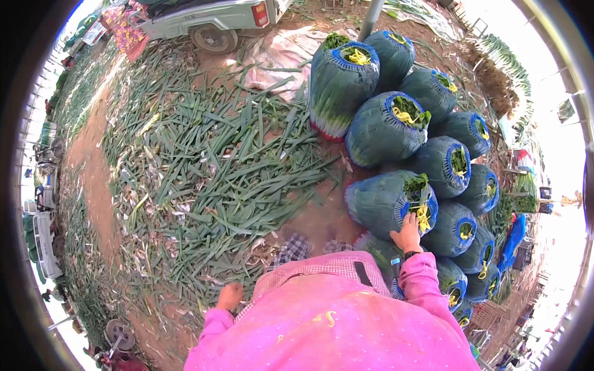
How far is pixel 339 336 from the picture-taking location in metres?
0.173

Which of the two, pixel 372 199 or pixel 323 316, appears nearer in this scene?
pixel 323 316

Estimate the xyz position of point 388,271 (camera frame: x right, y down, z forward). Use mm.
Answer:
(335, 317, 598)

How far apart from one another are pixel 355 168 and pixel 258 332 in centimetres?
116.4

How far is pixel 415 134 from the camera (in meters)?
0.561

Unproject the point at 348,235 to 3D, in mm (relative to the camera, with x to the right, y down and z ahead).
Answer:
(343, 333, 1228)

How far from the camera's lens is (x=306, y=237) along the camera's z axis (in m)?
1.174

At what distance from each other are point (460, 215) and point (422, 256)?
0.418m

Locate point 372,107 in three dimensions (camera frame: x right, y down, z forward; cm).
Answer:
(27.5, -29.2, 62.5)

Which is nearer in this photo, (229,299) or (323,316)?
(323,316)

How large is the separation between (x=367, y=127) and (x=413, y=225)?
388mm

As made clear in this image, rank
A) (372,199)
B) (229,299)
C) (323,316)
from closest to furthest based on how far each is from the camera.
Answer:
1. (323,316)
2. (229,299)
3. (372,199)

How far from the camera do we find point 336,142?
124.2 cm

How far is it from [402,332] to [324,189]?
1.121 meters

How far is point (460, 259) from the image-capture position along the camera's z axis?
0.634 metres

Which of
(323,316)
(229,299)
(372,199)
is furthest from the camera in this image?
(372,199)

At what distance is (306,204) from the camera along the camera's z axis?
49.16 inches

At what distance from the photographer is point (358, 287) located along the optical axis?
31.6cm

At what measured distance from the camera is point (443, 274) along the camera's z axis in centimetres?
57.4

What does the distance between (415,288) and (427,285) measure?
29 millimetres

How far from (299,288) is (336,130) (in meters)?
0.970

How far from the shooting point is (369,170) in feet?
3.806
